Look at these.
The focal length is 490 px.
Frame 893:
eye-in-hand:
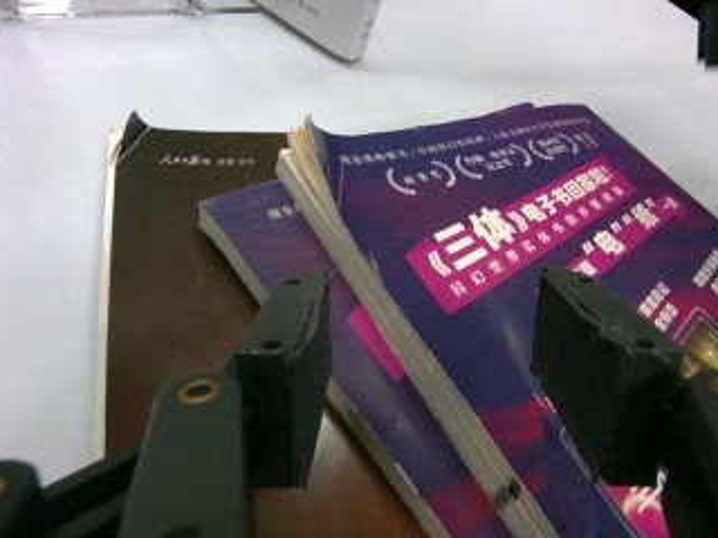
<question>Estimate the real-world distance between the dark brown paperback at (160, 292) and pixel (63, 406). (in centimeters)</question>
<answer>about 3.8 centimetres</answer>
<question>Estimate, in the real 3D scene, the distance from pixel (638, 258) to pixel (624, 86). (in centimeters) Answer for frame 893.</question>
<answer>about 20.3 centimetres</answer>
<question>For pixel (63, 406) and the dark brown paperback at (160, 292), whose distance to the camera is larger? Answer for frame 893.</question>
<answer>the dark brown paperback at (160, 292)</answer>
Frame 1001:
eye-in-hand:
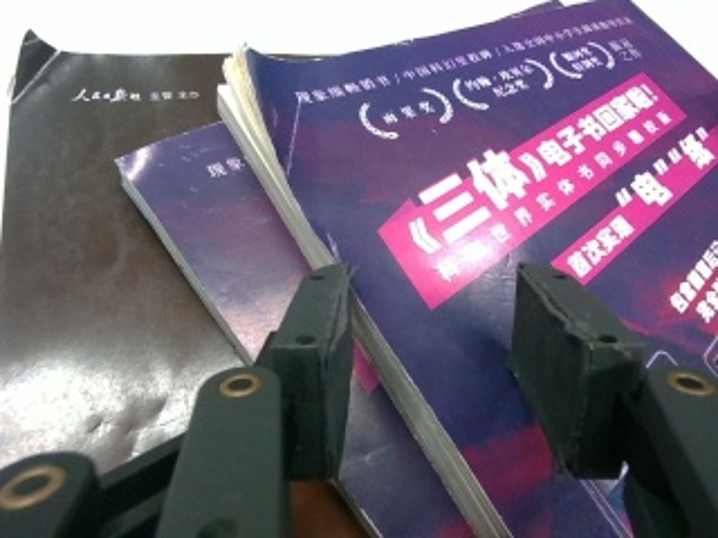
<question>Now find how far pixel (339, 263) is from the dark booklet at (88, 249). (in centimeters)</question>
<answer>about 6.4 centimetres</answer>
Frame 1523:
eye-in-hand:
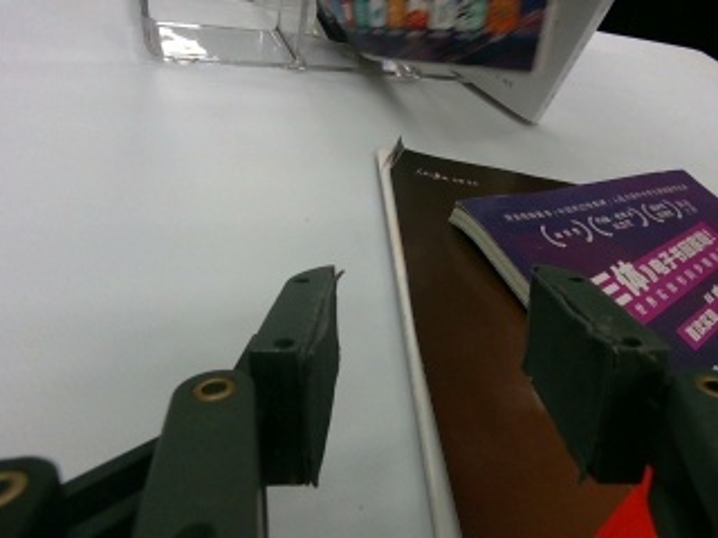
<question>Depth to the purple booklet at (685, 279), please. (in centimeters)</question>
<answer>about 21.0 centimetres</answer>
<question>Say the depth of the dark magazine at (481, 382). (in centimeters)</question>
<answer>about 15.5 centimetres</answer>
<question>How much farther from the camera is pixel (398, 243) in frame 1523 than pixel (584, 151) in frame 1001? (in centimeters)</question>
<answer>4.8 centimetres</answer>
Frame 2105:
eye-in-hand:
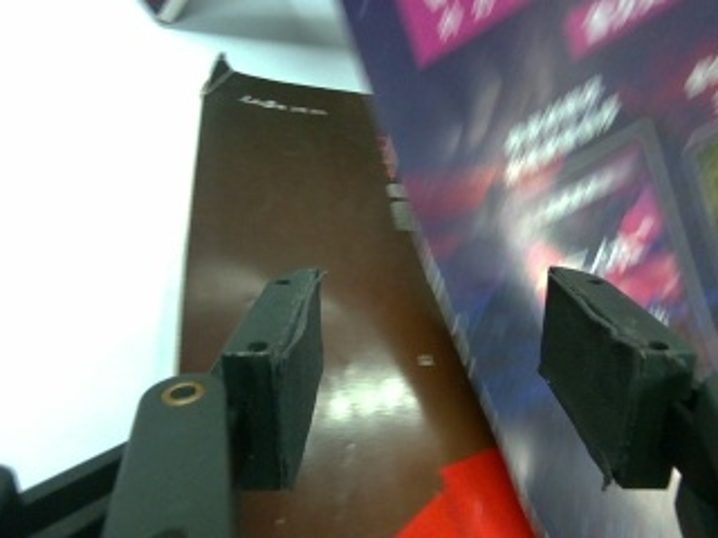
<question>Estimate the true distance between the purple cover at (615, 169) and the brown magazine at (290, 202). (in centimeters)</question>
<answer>about 10.0 centimetres</answer>
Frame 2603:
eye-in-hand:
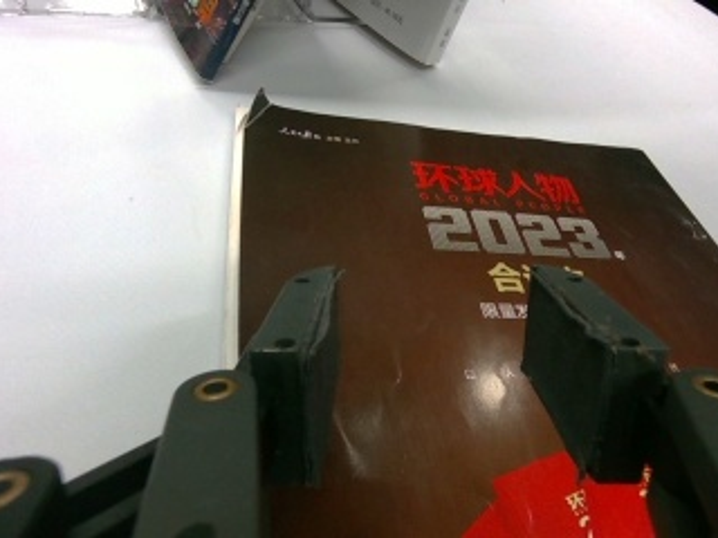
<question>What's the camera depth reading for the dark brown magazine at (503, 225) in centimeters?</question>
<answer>about 19.2 centimetres</answer>
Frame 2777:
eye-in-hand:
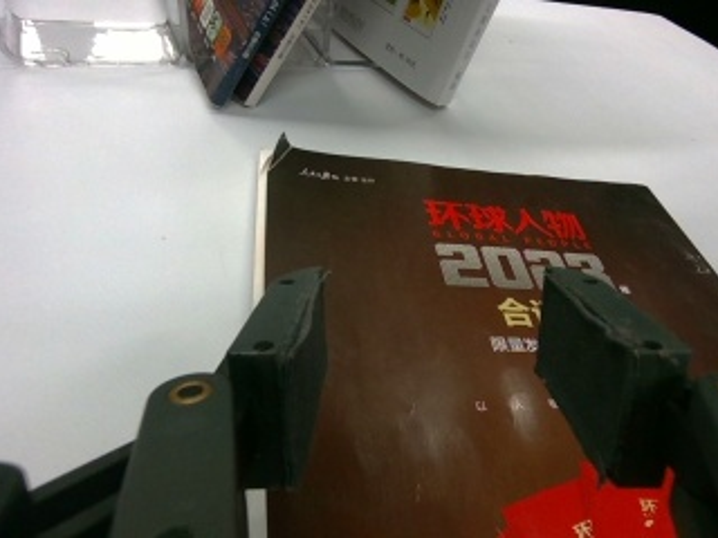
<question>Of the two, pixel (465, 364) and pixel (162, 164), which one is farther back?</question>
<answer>pixel (162, 164)</answer>
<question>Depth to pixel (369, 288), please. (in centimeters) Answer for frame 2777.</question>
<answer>about 17.6 centimetres</answer>
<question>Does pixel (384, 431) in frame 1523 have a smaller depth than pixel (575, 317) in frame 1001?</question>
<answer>no</answer>
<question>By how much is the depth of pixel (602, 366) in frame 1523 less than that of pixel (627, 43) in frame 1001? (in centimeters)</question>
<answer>10.7 centimetres</answer>
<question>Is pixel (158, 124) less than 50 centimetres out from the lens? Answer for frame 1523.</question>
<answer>yes</answer>
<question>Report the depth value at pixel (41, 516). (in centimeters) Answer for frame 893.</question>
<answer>about 5.7 centimetres</answer>
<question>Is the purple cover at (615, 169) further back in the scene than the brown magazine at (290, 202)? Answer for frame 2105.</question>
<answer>no</answer>
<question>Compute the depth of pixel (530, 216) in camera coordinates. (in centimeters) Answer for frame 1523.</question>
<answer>about 21.3 centimetres</answer>
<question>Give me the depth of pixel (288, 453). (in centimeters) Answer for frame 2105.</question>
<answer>about 7.1 centimetres</answer>
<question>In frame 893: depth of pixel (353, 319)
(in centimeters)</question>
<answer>about 14.5 centimetres</answer>
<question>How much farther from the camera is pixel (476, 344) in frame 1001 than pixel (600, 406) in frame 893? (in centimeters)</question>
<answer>3.4 centimetres</answer>
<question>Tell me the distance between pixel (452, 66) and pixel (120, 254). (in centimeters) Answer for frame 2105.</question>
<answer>about 10.8 centimetres</answer>
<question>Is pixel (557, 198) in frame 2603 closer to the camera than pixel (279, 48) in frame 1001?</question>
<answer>no</answer>
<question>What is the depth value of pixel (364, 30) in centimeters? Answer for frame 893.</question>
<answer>about 24.9 centimetres</answer>
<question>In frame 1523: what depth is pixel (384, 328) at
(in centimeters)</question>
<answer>about 16.8 centimetres</answer>
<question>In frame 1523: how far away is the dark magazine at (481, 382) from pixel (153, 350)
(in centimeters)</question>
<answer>about 10.0 centimetres</answer>
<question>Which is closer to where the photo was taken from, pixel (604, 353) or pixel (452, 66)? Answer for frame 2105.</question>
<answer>pixel (604, 353)</answer>
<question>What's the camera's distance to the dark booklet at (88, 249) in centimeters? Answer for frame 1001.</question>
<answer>about 12.3 centimetres</answer>
